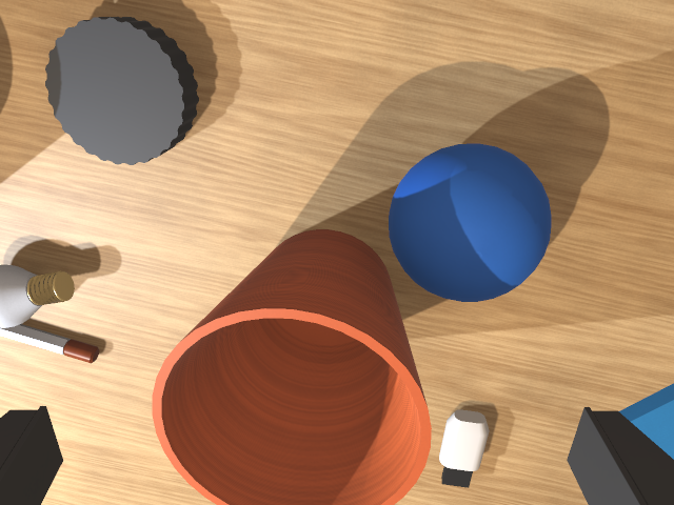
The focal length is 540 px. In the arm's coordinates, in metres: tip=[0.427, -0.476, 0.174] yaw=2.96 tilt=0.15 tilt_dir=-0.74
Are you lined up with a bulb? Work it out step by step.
Bulb: pixel (30, 293)
Spot straight below the gripper: (362, 205)
Error right in the picture: about -0.143 m
Error up in the picture: about -0.042 m
Picture right, in the arm's axes = (cos(yaw), sin(yaw)) = (cos(2.96), sin(2.96)) = (-0.984, 0.181)
Picture up, in the arm's axes = (-sin(yaw), cos(yaw)) = (-0.181, -0.984)
Move = error right * picture right + error up * picture up = -0.143 * (-0.984, 0.181) + (-0.042) * (-0.181, -0.984) = (0.148, 0.015) m
Goal = tip + move = (0.427, -0.476) + (0.148, 0.015) = (0.575, -0.461) m
Length of the move = sqrt(0.148^2 + 0.015^2) = 0.149 m
Lined up (within 0.02 m)? 0.149 >= 0.02, so no
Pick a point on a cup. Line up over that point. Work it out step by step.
Cup: pixel (298, 385)
Spot straight below the gripper: (362, 205)
Error right in the picture: about -0.022 m
Error up in the picture: about -0.072 m
Picture right, in the arm's axes = (cos(yaw), sin(yaw)) = (cos(2.96), sin(2.96)) = (-0.984, 0.181)
Picture up, in the arm's axes = (-sin(yaw), cos(yaw)) = (-0.181, -0.984)
Move = error right * picture right + error up * picture up = -0.022 * (-0.984, 0.181) + (-0.072) * (-0.181, -0.984) = (0.035, 0.067) m
Goal = tip + move = (0.427, -0.476) + (0.035, 0.067) = (0.462, -0.409) m
Length of the move = sqrt(0.035^2 + 0.067^2) = 0.076 m
Already lined up (within 0.02 m)? 0.076 >= 0.02, so no
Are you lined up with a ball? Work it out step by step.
Ball: pixel (470, 222)
Spot straight below the gripper: (362, 205)
Error right in the picture: about 0.037 m
Error up in the picture: about 0.016 m (measured in the arm's xy plane; from this camera angle, the point appears below the landing spot)
Picture right, in the arm's axes = (cos(yaw), sin(yaw)) = (cos(2.96), sin(2.96)) = (-0.984, 0.181)
Picture up, in the arm's axes = (-sin(yaw), cos(yaw)) = (-0.181, -0.984)
Move = error right * picture right + error up * picture up = 0.037 * (-0.984, 0.181) + 0.016 * (-0.181, -0.984) = (-0.039, -0.009) m
Goal = tip + move = (0.427, -0.476) + (-0.039, -0.009) = (0.388, -0.485) m
Length of the move = sqrt((-0.039)^2 + (-0.009)^2) = 0.040 m
Lined up (within 0.02 m)? 0.040 >= 0.02, so no
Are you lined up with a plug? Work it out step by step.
Plug: pixel (462, 446)
Spot straight below the gripper: (362, 205)
Error right in the picture: about 0.054 m
Error up in the picture: about -0.115 m
Picture right, in the arm's axes = (cos(yaw), sin(yaw)) = (cos(2.96), sin(2.96)) = (-0.984, 0.181)
Picture up, in the arm's axes = (-sin(yaw), cos(yaw)) = (-0.181, -0.984)
Move = error right * picture right + error up * picture up = 0.054 * (-0.984, 0.181) + (-0.115) * (-0.181, -0.984) = (-0.032, 0.123) m
Goal = tip + move = (0.427, -0.476) + (-0.032, 0.123) = (0.395, -0.353) m
Length of the move = sqrt((-0.032)^2 + 0.123^2) = 0.127 m
Lined up (within 0.02 m)? 0.127 >= 0.02, so no
